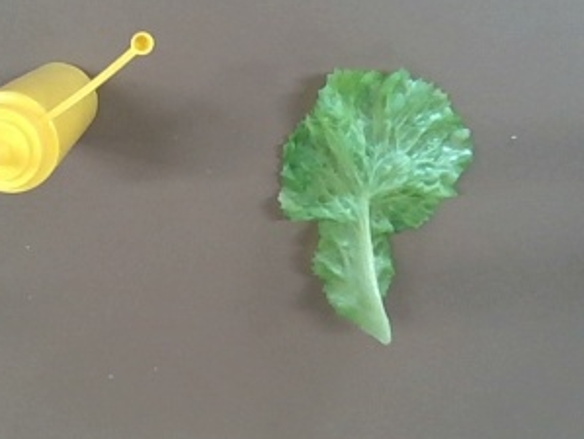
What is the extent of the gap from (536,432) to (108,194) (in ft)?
1.162

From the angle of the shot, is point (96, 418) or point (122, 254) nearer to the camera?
point (122, 254)

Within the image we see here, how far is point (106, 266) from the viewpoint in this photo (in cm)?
49.8

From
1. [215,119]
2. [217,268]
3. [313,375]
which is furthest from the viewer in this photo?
[313,375]

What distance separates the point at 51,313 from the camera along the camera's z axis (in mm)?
504

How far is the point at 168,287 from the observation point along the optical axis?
50.8cm

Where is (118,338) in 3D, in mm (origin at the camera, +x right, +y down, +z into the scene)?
(-121, 83, 515)

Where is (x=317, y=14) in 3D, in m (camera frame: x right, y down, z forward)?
(0.014, -0.125, 0.465)

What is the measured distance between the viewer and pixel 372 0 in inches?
18.38

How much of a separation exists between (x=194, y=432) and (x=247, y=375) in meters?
0.060

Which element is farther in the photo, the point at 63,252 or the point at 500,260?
the point at 500,260

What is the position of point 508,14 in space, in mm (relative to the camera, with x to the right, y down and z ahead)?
(131, -126, 480)

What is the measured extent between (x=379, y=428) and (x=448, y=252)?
14.1 cm

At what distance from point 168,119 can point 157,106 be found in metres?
0.011

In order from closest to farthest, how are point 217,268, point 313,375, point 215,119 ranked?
point 215,119 → point 217,268 → point 313,375

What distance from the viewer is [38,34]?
44.7cm

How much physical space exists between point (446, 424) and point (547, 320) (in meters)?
0.103

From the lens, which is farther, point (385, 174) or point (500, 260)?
point (500, 260)

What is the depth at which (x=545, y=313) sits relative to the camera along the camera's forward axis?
1.788 feet

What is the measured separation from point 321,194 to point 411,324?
12.1cm

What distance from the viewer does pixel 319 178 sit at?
0.485 meters

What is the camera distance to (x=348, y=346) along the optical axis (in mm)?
537

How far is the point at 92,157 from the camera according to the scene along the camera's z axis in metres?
0.474
